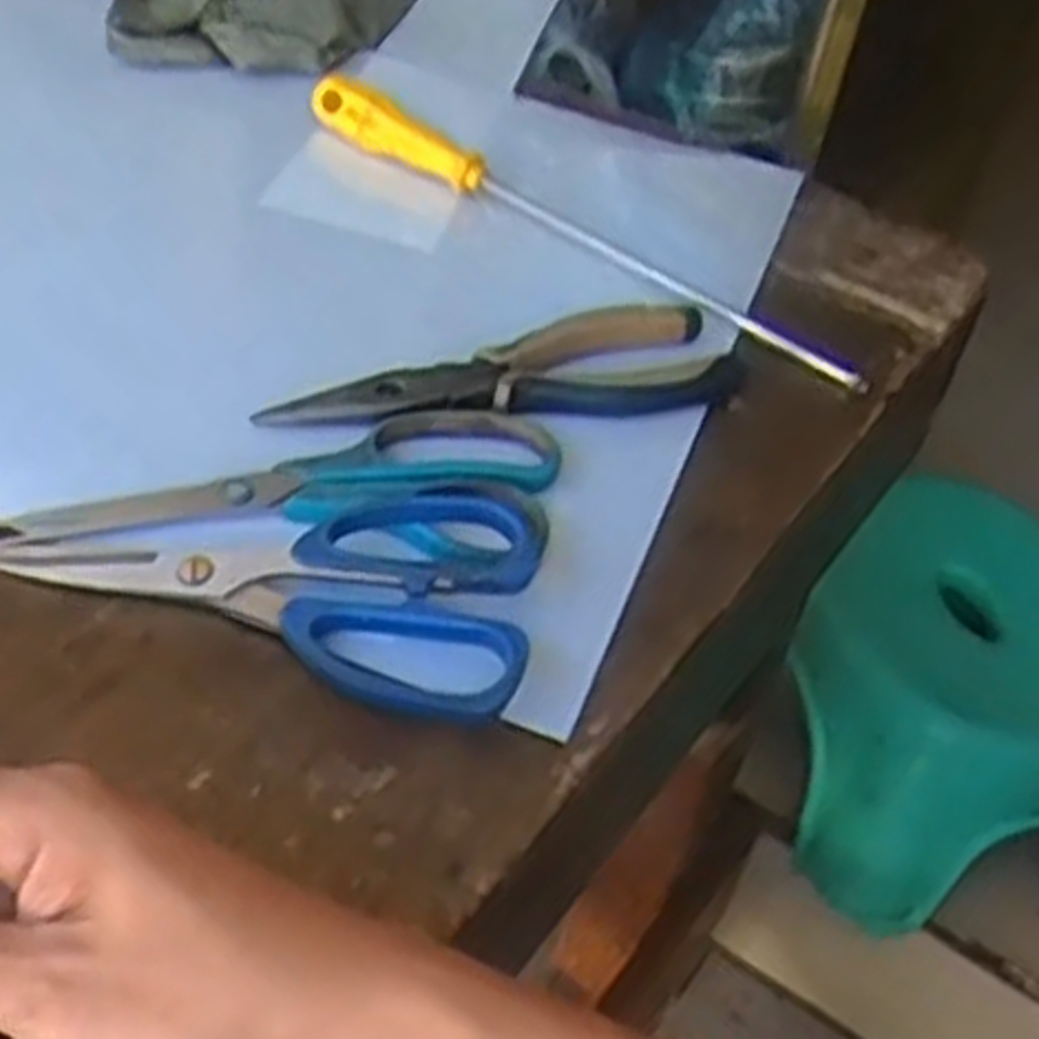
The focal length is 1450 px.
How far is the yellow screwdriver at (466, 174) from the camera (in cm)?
65.8
